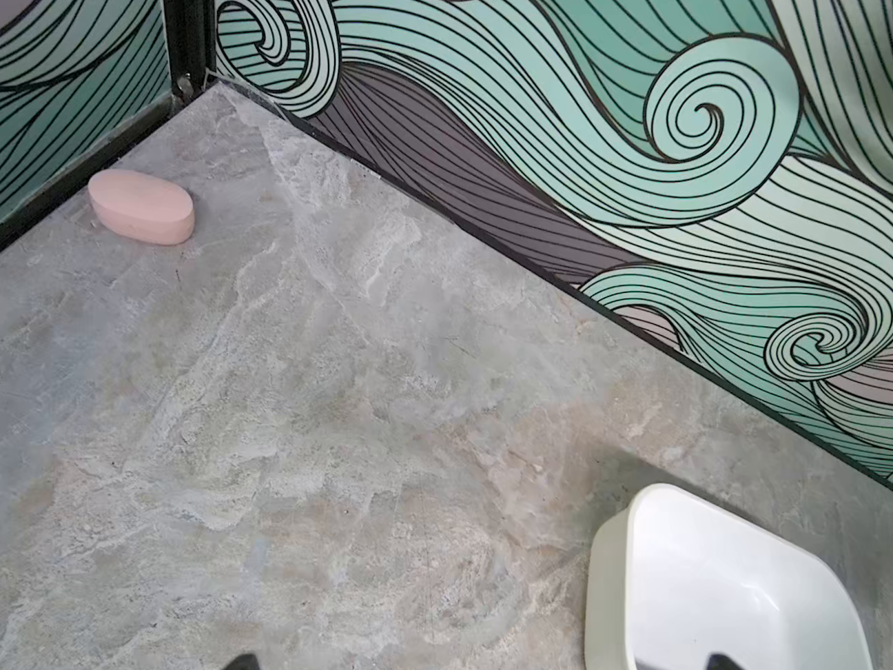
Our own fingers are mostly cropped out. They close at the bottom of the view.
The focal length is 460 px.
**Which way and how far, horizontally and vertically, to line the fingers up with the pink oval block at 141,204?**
236 mm left; 59 mm up

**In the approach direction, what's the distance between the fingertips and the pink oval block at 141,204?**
282 mm

